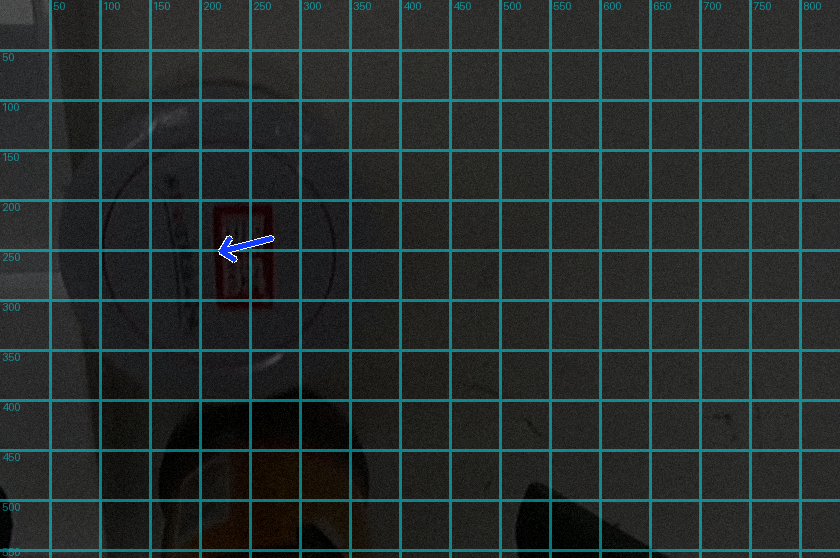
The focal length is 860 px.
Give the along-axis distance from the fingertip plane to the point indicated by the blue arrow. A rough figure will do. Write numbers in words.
four centimetres

